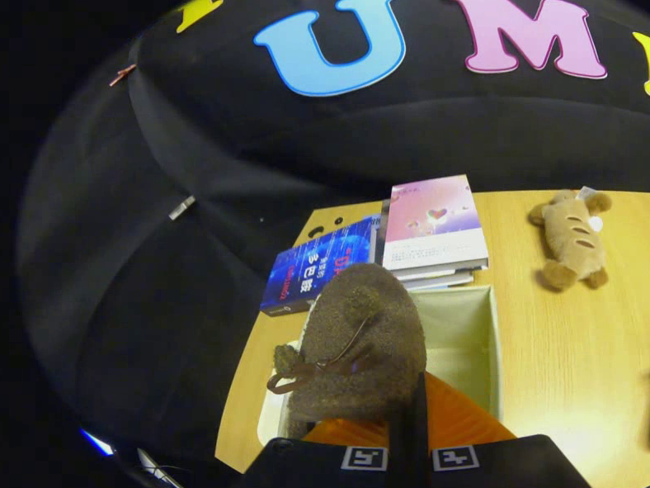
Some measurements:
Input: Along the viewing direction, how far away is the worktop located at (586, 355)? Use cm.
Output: 20.4 centimetres
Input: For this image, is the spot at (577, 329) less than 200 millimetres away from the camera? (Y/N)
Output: N
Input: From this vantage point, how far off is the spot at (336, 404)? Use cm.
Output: 10.0 centimetres
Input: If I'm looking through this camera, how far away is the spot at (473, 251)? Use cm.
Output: 33.3 centimetres
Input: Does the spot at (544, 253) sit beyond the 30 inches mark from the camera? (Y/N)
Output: N
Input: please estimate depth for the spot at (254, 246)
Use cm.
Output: 91.7 centimetres
